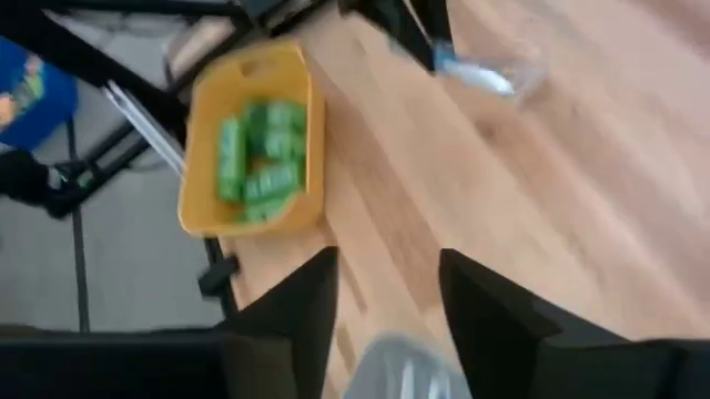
* **nearest to cam (the point at 272,316|the point at 368,287):** The point at 272,316
* **nearest pick (the yellow tray near 295,82, the point at 93,280):** The yellow tray near 295,82
* **estimated depth of the point at 468,116:** 14.1 inches
* **camera-to-point at 490,162 distance:** 13.2 inches
* **depth to the point at 53,283:** 75.3 inches
* **camera range to the point at 368,169:** 15.2 inches
* **3D dist the yellow tray near 295,82 to the point at 368,287:** 9.8 inches
* **spatial distance the point at 93,280 to the point at 490,162:** 82.4 inches
